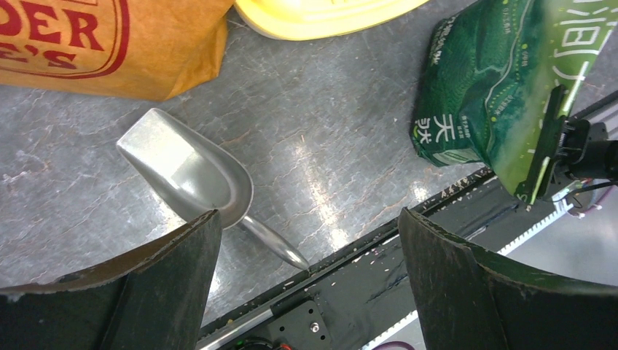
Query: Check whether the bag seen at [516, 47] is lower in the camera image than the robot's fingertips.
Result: nope
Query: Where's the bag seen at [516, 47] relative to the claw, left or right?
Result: right
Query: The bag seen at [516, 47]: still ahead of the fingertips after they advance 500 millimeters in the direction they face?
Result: nope
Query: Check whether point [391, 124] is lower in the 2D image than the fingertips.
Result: nope
